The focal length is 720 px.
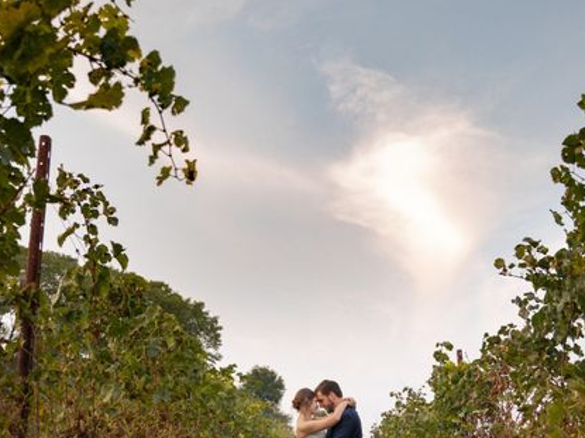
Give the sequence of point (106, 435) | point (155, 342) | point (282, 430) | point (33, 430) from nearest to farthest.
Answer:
1. point (33, 430)
2. point (106, 435)
3. point (155, 342)
4. point (282, 430)

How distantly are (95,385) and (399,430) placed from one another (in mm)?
10078

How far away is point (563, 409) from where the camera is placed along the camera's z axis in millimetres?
2964

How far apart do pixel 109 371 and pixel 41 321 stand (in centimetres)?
71

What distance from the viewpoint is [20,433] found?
395 centimetres

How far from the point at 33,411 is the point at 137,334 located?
82.5 inches

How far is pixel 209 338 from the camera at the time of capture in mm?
44440

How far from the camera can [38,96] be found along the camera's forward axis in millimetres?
2288

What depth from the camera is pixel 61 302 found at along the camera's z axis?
5196 millimetres

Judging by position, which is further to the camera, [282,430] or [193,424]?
[282,430]

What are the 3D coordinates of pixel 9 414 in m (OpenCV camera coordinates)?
(-1.28, 0.89, 3.28)

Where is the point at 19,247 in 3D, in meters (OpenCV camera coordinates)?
(-1.09, 0.11, 2.92)

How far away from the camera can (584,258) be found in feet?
14.0

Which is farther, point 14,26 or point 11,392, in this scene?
point 11,392

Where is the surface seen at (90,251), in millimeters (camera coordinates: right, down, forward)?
(-1268, 208, 4601)

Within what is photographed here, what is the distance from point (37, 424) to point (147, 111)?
1.99 metres

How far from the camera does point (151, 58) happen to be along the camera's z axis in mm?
2555

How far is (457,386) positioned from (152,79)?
271 inches

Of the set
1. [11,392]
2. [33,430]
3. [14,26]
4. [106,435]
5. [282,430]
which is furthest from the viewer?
[282,430]

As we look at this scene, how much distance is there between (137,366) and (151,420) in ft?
3.49

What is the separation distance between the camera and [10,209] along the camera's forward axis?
8.69 feet

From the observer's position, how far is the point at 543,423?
15.4 ft

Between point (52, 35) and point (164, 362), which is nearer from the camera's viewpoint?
point (52, 35)
